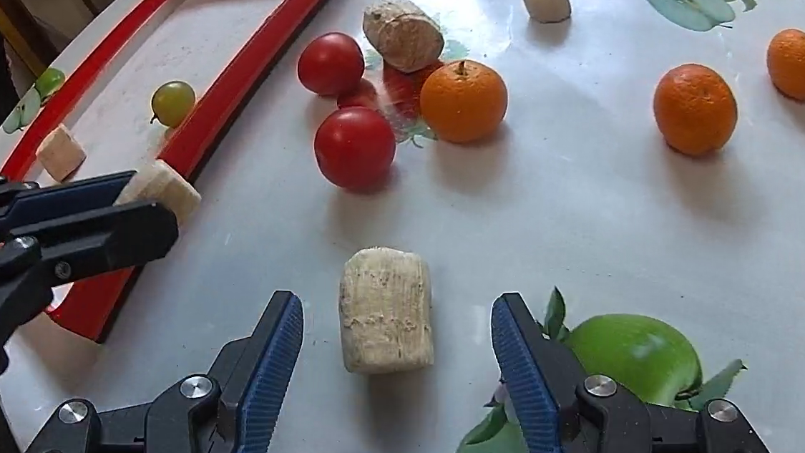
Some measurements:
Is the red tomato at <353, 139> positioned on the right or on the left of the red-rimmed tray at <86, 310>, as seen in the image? right
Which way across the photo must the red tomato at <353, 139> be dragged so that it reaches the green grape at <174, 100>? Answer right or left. left
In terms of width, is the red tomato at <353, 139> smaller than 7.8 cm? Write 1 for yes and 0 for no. 1
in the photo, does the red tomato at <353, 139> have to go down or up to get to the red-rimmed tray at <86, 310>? down
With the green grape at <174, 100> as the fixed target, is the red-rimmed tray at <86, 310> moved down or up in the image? up
